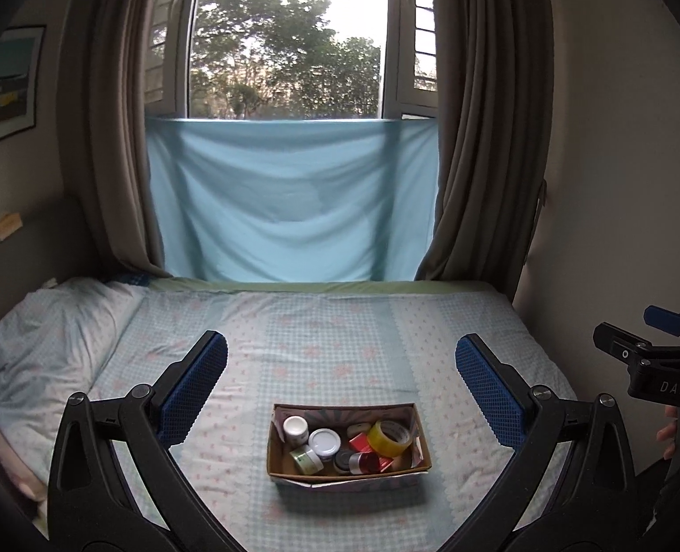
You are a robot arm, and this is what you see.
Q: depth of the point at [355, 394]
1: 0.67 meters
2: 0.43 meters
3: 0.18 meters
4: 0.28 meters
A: 1
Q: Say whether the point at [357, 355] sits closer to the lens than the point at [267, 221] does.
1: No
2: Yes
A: 2
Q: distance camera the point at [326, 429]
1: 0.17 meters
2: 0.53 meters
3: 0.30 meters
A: 2
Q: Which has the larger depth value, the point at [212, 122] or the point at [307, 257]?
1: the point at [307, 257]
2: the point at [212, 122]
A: 1
